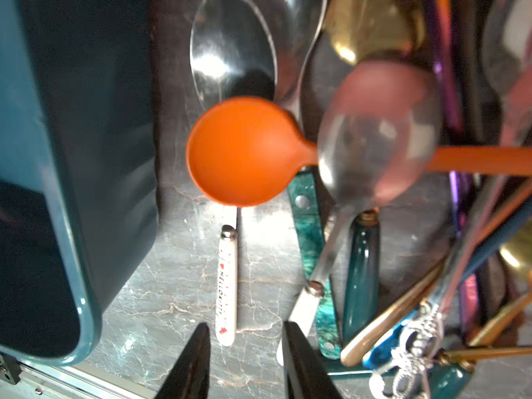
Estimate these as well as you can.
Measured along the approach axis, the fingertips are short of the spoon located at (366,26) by 3.0 centimeters.
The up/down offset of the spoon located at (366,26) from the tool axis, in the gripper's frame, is 10.2 centimeters up.
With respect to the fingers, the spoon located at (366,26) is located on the right.
